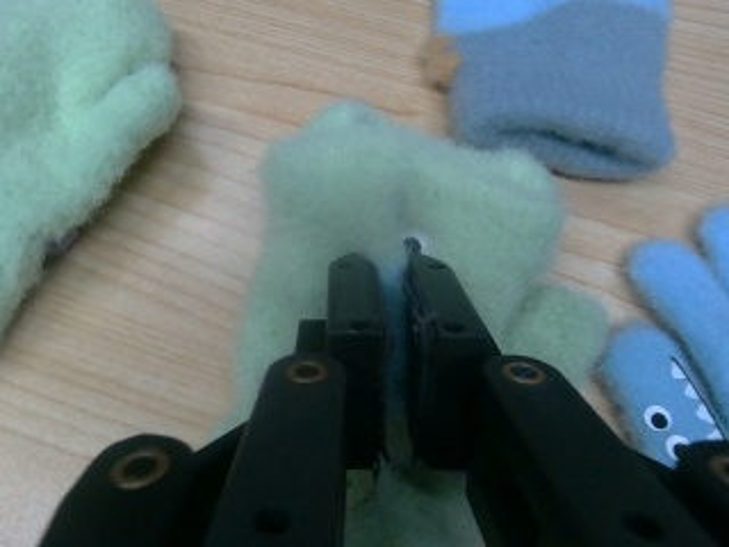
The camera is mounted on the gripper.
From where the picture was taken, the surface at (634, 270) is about 5 in away.
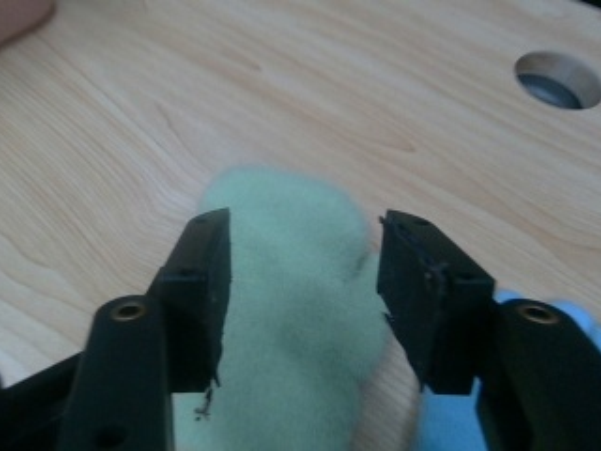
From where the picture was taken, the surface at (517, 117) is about 9 in away.
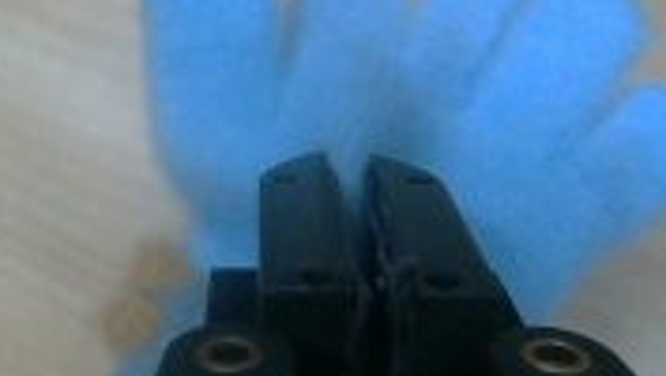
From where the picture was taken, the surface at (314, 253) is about 3 in away.
